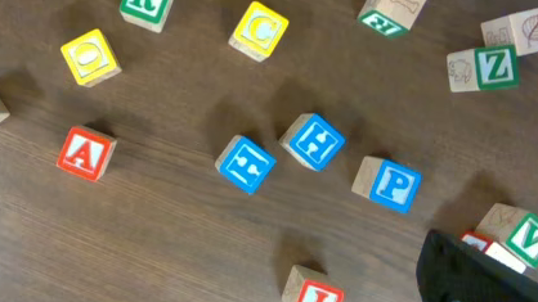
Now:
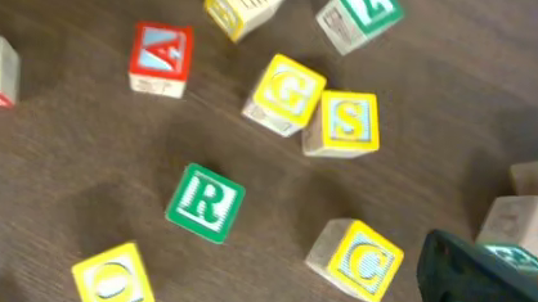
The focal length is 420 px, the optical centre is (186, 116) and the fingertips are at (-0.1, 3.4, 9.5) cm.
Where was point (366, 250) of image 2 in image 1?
[261, 21]
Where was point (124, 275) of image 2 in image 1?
[95, 50]
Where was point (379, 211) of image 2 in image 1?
[284, 4]
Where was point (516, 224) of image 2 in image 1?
out of view
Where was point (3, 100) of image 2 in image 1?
out of view
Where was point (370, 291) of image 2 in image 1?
[264, 48]
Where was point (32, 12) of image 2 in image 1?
out of view
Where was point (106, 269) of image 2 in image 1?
[82, 47]
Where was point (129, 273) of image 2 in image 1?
[98, 48]
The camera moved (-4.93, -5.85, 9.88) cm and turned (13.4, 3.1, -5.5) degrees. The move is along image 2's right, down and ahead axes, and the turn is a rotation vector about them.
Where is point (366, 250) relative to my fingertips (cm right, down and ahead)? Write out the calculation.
Same point in image 1: (261, 21)
Lens distortion: small
Without the rotation = (261, 21) rotated by (-13.4, -3.1, 5.5) degrees = (240, 127)
Parallax in x = 240 - 366 = -126 px
Pixels from centre = 240 - 186 = 54 px
Depth = (focal length × move right - pixels from centre × move ahead) / parallax = (420 × (-4.93) - 54 × 9.88) / (-126) = (-2070.6 - 533.52) / (-126) = -2604.12 / (-126) = 20.7 cm
Right of the camera = (x - centre x) × depth / focal length = (366 - 186) × 20.7 / 420 = 8.9 cm
Down from the camera = (y - centre y) × depth / focal length = (250 - 116) × 20.7 / 420 = 6.6 cm
From the fingertips = (right, down, depth) - fingertips = (8.9, 6.6, 20.7) - (-0.1, 3.4, 9.5) = (9.0, 3.2, 11.2) cm
Would the fingertips close on that exact spot? no
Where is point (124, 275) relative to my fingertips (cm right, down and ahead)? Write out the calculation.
Same point in image 1: (95, 50)
Lens distortion: small
Without the rotation = (95, 50) rotated by (-13.4, -3.1, 5.5) degrees = (74, 139)
Parallax in y = 139 - 275 = -136 px
Pixels from centre = 139 - 116 = 23 px
Depth = (focal length × move down - pixels from centre × move ahead) / parallax = (420 × (-5.85) - 23 × 9.88) / (-136) = (-2457 - 227.24) / (-136) = -2684.24 / (-136) = 19.7 cm
Right of the camera = (x - centre x) × depth / focal length = (124 - 186) × 19.7 / 420 = -2.9 cm
Down from the camera = (y - centre y) × depth / focal length = (275 - 116) × 19.7 / 420 = 7.5 cm
From the fingertips = (right, down, depth) - fingertips = (-2.9, 7.5, 19.7) - (-0.1, 3.4, 9.5) = (-2.8, 4.1, 10.2) cm
Would the fingertips close on that exact spot? no
